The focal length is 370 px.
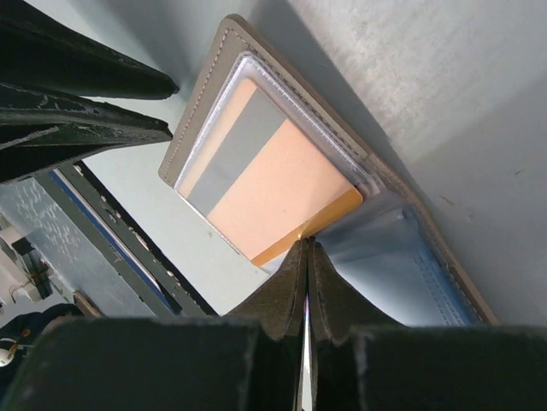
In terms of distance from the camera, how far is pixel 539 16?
0.227 feet

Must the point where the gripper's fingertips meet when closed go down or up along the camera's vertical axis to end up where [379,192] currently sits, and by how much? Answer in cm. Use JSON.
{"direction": "up", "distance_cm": 2.1}

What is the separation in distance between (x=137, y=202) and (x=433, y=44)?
0.765 ft

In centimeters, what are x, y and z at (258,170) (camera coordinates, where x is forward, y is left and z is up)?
(13.8, 0.5, 1.3)

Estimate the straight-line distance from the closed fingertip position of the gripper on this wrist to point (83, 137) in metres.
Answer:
0.099

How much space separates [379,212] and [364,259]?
0.86 inches

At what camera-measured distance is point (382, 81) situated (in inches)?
3.92

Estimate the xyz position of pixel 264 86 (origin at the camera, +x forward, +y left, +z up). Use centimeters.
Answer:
(11.7, 0.3, 3.7)

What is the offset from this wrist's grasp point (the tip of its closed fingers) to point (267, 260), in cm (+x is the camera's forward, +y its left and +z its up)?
(2.0, 1.6, -0.8)

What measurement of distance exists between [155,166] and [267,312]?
0.541ft

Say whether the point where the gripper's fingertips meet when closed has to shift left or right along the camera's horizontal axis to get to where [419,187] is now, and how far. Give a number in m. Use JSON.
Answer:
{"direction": "right", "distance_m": 0.031}

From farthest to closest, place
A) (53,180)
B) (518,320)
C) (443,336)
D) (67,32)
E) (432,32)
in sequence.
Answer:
(53,180)
(67,32)
(518,320)
(432,32)
(443,336)

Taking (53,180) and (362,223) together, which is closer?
(362,223)

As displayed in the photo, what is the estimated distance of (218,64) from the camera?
12.4cm

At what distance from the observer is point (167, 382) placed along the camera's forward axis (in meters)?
0.031

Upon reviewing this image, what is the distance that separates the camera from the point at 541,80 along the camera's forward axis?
74 millimetres

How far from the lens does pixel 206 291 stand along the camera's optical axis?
282mm

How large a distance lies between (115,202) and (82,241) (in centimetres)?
16.0

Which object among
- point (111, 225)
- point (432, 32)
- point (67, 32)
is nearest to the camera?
point (432, 32)

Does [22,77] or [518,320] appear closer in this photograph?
[518,320]

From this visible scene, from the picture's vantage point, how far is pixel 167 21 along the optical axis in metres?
0.146

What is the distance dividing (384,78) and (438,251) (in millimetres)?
56

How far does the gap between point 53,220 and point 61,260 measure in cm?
16.5

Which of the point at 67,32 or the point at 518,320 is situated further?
the point at 67,32

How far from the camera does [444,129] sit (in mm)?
95

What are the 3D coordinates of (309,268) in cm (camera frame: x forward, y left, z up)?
(11.0, -1.1, -1.9)

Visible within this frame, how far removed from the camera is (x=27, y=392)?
3.2cm
